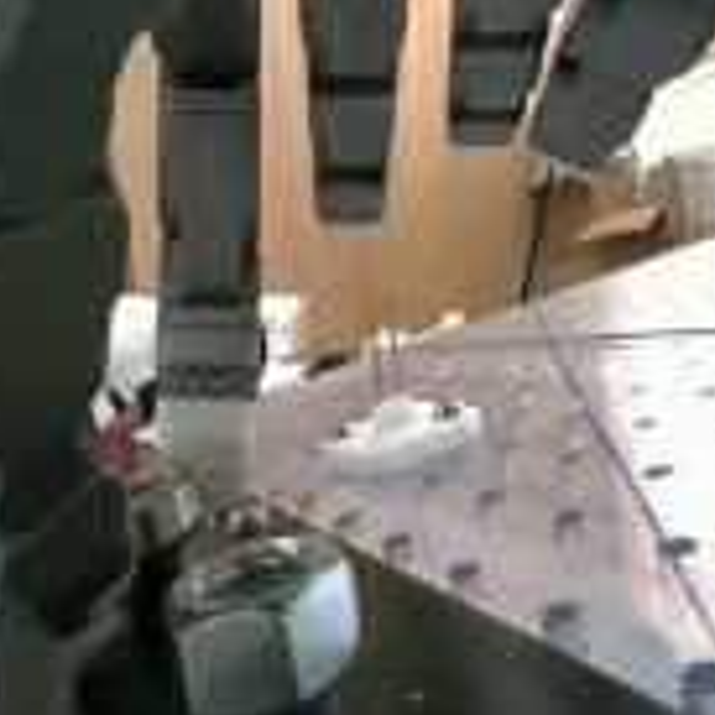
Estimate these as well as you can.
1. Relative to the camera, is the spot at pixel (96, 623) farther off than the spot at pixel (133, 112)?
No
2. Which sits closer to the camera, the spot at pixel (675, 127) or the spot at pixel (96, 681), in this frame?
the spot at pixel (96, 681)
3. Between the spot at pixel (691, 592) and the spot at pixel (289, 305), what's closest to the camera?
The spot at pixel (691, 592), by the look of it.
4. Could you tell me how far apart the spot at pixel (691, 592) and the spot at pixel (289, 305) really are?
Close to 1.15 meters.
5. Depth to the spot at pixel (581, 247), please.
3.22 meters.
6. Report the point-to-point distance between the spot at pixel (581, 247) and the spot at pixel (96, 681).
approx 3.29 meters
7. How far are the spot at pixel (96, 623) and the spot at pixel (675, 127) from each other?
Best guess: 3.01 meters.
